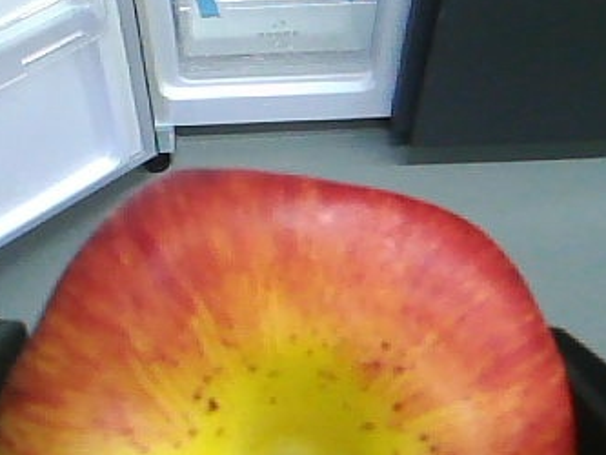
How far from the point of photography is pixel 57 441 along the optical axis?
0.302 ft

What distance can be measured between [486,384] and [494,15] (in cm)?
109.7

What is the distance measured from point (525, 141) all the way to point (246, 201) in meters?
1.32

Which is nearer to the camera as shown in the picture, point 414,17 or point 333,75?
point 414,17

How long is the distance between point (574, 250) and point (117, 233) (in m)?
1.29

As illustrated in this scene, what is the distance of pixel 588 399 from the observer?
101 millimetres

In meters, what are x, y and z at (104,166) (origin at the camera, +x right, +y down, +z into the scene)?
(-0.283, -0.087, 1.268)

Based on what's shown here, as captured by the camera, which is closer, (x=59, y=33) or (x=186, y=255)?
(x=186, y=255)

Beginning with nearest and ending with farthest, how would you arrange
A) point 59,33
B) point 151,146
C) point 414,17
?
point 59,33 < point 414,17 < point 151,146

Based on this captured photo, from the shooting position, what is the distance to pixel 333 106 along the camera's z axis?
4.538 ft

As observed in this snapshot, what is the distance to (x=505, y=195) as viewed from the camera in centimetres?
137.2

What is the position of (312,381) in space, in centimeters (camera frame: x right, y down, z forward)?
(0.1, 1.6, 9.7)

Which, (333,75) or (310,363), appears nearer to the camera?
(310,363)

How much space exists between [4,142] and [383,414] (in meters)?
1.08

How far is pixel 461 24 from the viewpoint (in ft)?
3.75

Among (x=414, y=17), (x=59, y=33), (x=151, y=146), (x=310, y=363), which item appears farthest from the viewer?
(x=151, y=146)

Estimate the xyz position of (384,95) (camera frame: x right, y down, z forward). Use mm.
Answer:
(126, -203, 1371)

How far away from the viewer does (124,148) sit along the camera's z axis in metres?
1.27

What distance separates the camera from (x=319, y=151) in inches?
55.34

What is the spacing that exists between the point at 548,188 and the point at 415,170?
0.20 metres

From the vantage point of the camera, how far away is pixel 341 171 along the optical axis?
1.39 meters

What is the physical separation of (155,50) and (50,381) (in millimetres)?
1180

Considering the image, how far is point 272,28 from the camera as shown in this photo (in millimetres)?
1289
